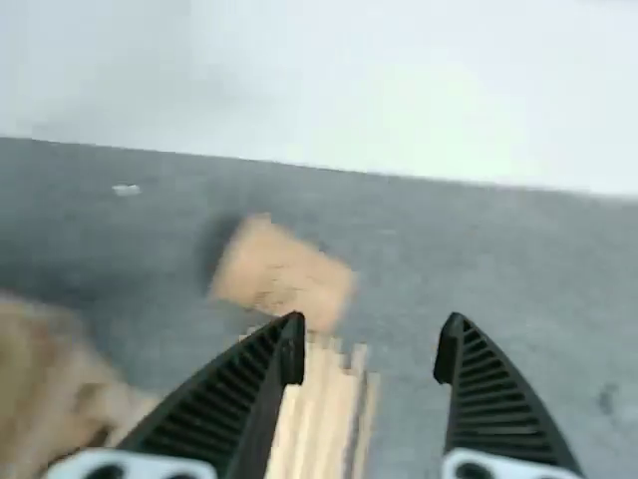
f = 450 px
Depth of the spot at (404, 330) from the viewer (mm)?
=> Looks like 357 millimetres.
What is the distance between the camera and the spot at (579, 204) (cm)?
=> Depth: 43.8 centimetres.
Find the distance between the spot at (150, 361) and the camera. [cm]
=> It's roughly 32.8 centimetres from the lens.
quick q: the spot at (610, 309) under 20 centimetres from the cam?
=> No
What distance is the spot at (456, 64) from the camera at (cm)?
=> I'd say 33.6 centimetres.
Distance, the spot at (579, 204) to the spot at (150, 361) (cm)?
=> It comes to 40.8 centimetres.
